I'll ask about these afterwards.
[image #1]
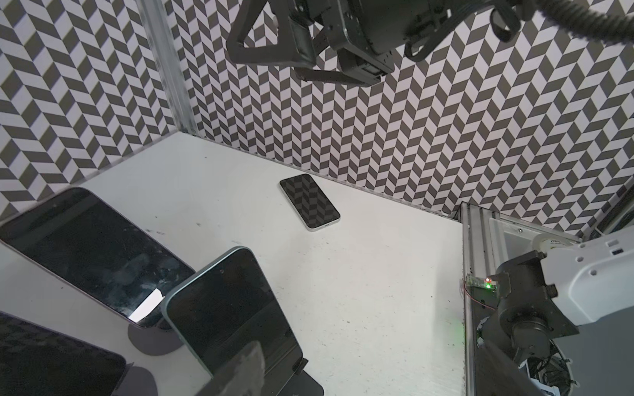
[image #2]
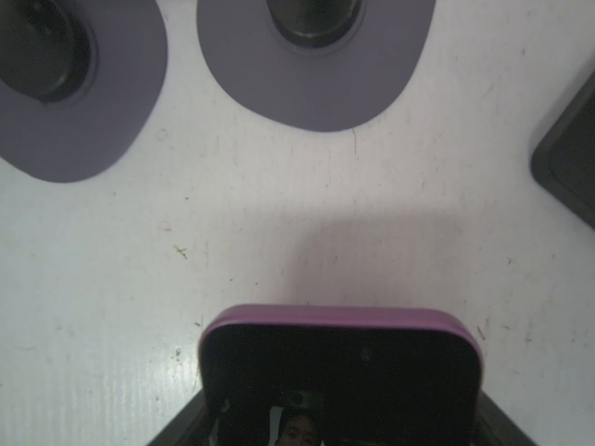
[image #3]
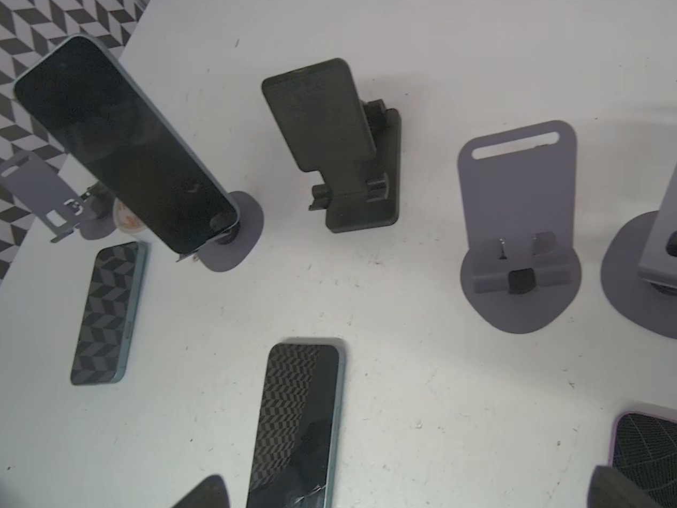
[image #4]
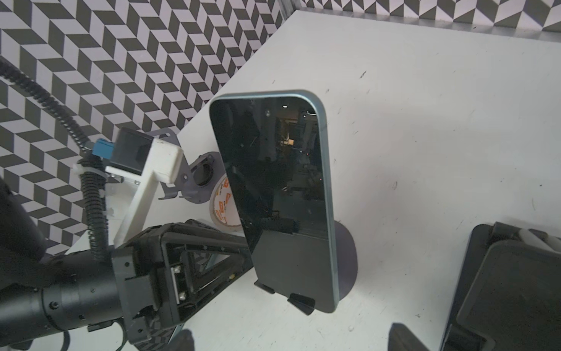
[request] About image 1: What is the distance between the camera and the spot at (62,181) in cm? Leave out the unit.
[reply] 55.8
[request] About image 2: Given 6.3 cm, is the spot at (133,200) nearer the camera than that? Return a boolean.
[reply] False
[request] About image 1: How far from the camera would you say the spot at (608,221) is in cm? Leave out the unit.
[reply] 42.4
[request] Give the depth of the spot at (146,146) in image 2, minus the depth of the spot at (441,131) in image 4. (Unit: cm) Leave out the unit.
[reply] -17.1
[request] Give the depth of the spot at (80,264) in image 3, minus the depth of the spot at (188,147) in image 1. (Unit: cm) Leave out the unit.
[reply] -15.6
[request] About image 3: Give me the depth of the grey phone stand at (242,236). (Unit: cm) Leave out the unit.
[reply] 39.2
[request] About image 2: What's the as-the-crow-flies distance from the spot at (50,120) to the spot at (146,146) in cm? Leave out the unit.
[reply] 3.7
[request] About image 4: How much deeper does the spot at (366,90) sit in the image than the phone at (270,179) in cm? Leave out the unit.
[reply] 20.9
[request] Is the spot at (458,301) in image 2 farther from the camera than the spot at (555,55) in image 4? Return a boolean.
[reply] False
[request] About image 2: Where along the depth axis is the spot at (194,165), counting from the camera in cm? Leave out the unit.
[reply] 10.2
